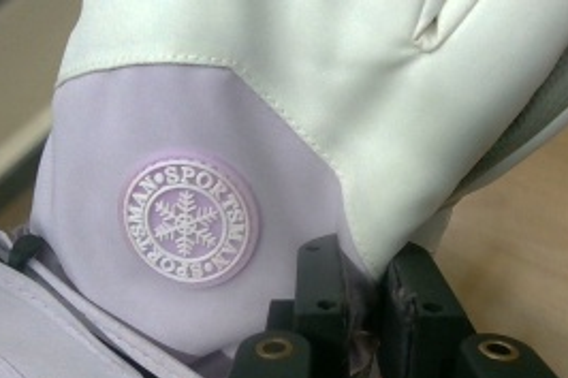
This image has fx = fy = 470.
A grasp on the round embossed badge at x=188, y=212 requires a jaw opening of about 0.03 metres.
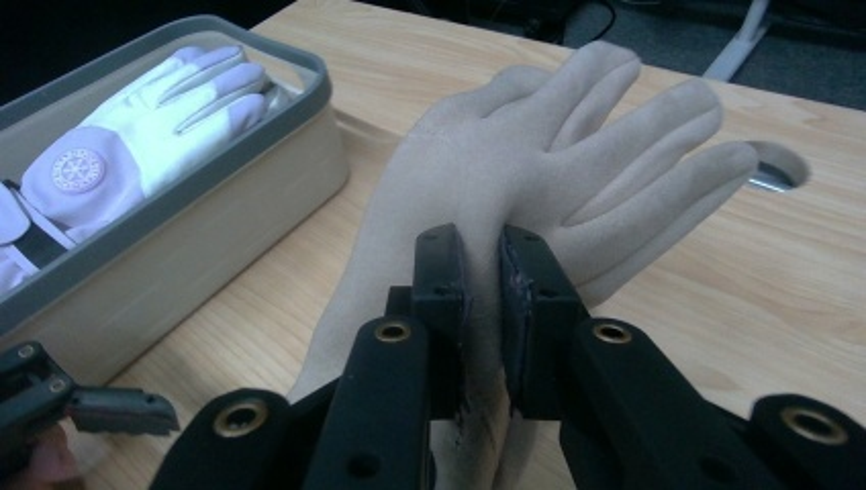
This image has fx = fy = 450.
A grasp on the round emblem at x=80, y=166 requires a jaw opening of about 0.03 metres.
